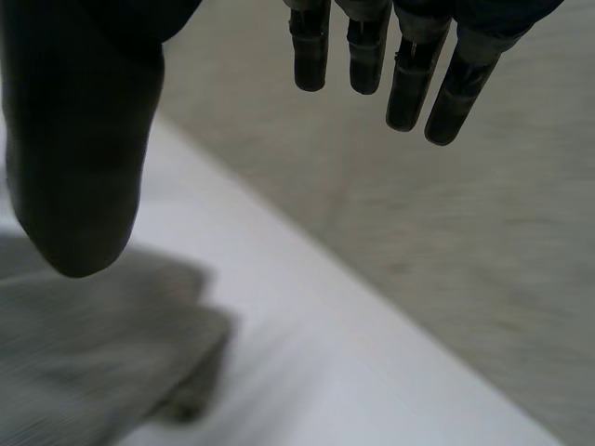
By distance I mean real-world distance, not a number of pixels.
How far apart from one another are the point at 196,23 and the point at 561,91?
75.4 cm

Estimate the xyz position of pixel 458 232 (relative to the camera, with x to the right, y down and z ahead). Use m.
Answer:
(0.296, 0.023, 0.657)

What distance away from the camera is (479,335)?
665 mm

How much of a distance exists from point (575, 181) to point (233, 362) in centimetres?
58.1

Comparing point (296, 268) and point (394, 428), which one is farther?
point (296, 268)

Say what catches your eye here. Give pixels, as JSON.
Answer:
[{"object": "towel", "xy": [94, 363]}]

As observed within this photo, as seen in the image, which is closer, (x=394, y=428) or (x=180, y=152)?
(x=394, y=428)

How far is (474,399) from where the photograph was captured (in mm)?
607

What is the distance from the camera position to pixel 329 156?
748mm

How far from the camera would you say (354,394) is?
0.507 metres

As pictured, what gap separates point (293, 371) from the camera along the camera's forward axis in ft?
1.599

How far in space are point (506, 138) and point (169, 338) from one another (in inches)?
23.50

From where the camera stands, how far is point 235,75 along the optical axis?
2.701 feet

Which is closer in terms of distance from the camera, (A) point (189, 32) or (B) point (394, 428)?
(B) point (394, 428)

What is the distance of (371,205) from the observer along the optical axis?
723 mm

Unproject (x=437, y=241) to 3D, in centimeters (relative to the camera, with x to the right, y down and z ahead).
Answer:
(26.5, 3.9, 67.6)

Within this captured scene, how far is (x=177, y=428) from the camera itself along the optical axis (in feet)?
1.201

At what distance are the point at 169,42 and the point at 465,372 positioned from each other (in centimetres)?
97.8
